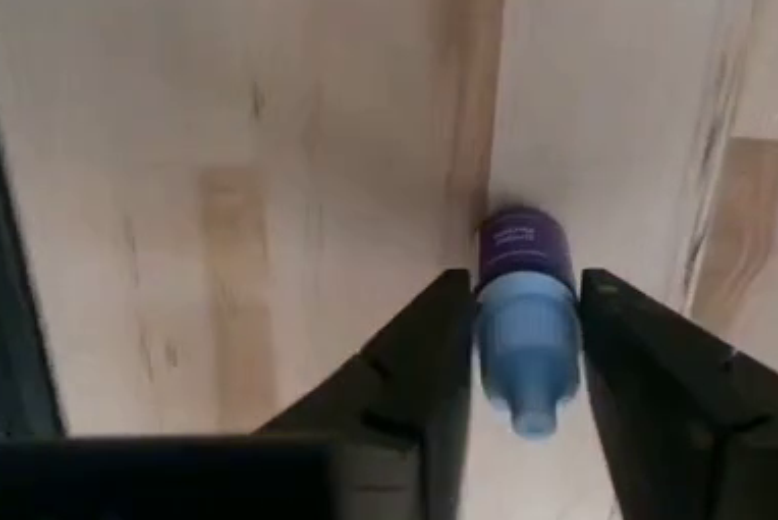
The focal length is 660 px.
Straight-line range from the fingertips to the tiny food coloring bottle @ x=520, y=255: 7 mm.
